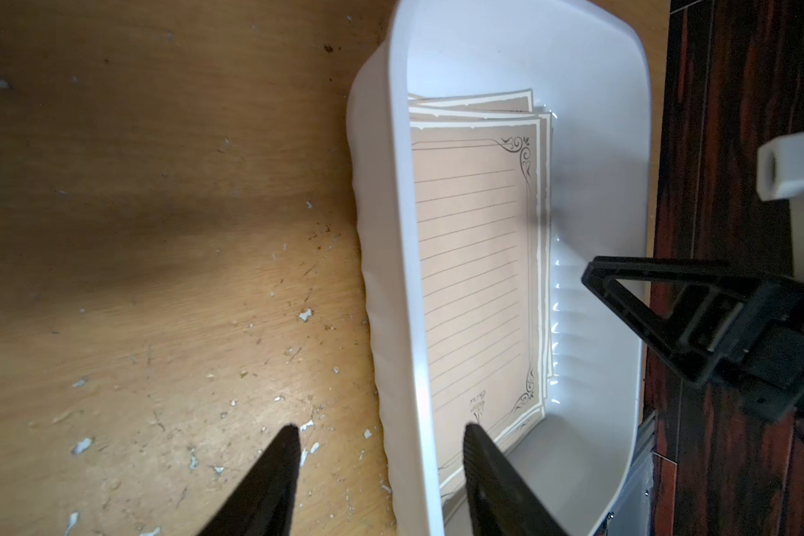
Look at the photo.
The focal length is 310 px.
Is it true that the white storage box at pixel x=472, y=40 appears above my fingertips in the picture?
yes
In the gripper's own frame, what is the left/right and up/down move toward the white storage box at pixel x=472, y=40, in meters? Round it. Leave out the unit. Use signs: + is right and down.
(+0.05, -0.11)
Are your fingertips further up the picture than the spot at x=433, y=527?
yes
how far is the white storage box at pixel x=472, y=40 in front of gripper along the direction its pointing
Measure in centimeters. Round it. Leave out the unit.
13
